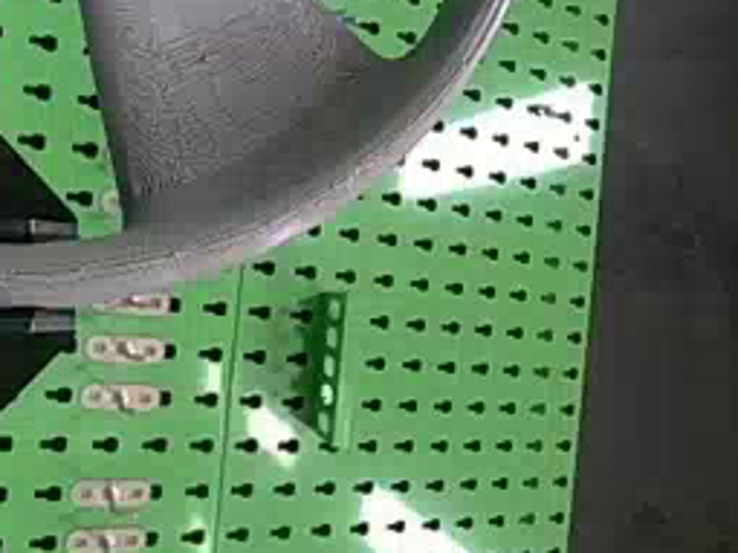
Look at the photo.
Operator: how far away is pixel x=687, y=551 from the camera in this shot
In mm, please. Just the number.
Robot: 1072
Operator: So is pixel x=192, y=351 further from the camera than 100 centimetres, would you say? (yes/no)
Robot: No
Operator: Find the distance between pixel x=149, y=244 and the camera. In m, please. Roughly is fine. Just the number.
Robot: 0.13
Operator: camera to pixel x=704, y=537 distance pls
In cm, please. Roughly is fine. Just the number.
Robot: 109
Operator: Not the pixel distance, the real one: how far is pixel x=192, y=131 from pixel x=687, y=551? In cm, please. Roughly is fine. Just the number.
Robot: 119
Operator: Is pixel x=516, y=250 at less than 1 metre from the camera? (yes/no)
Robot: Yes
